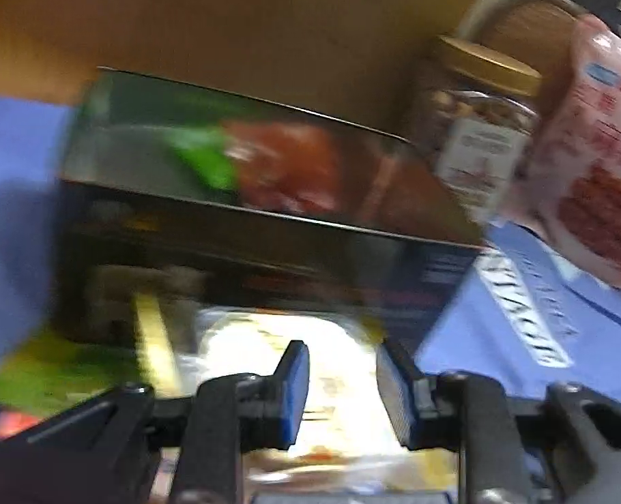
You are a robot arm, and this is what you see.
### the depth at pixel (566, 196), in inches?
17.9 in

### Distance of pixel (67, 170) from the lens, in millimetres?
175 mm

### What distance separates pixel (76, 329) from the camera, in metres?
0.212 m

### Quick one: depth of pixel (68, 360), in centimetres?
20.4 cm

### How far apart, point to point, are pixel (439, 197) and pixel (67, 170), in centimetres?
19.9 cm

